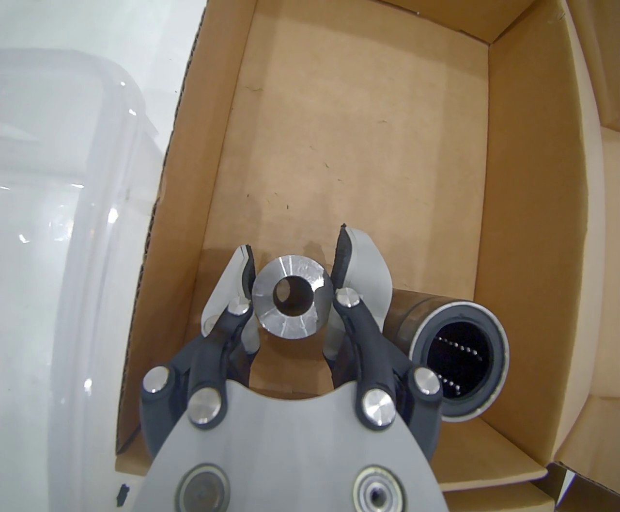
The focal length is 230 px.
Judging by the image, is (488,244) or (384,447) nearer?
(384,447)

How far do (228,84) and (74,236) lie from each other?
141mm

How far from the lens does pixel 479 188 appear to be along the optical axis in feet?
0.58

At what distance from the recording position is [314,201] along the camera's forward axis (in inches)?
6.39

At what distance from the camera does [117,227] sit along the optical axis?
149mm

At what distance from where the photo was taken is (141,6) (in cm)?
15.9

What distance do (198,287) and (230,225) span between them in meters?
0.04

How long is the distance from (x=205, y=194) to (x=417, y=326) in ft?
0.43

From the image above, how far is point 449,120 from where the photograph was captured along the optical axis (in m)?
0.18

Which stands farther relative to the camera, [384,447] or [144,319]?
[144,319]

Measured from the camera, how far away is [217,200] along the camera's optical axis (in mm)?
155

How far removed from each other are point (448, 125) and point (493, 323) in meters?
0.16

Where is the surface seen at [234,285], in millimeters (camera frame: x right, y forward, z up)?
(-30, 101, -17)

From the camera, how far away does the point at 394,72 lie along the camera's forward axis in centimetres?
17.4

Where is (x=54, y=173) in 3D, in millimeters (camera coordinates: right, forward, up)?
(-165, 144, 49)

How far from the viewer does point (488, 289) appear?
163 mm

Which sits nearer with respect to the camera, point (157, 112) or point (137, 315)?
point (137, 315)

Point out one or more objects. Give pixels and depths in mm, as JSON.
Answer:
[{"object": "metal sleeve", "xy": [290, 320], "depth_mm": 104}]
